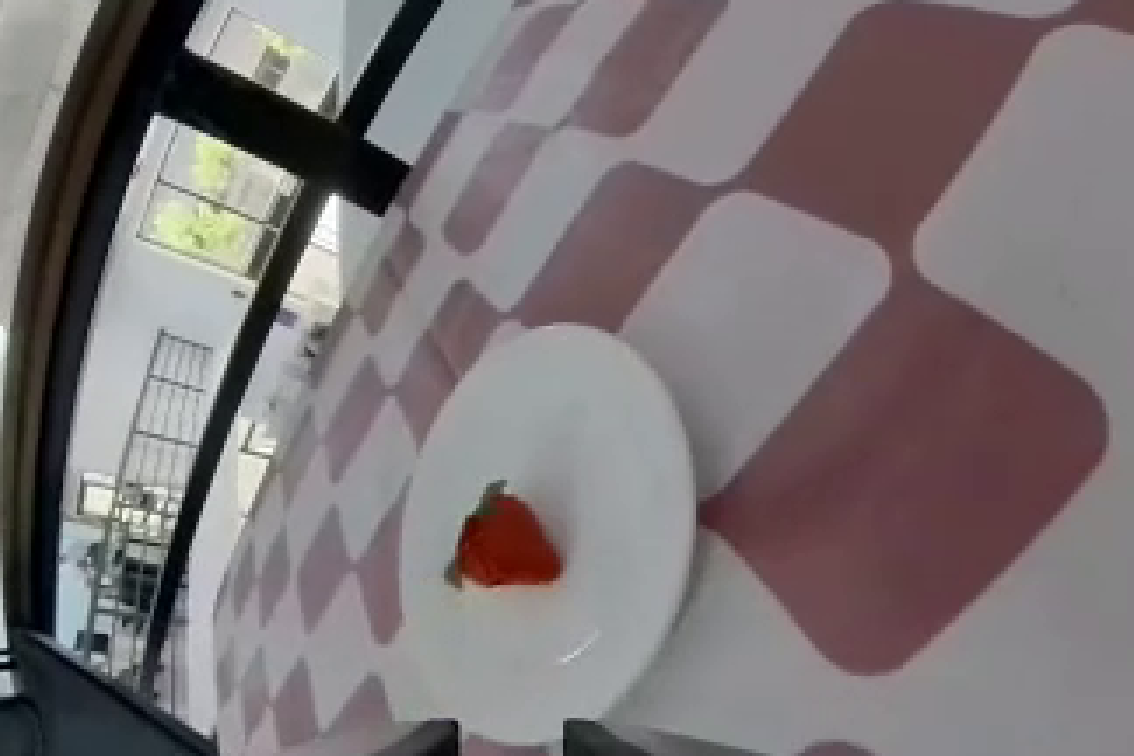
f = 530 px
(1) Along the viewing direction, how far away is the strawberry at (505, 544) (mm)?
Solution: 179
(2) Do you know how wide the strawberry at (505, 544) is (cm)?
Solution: 3.0
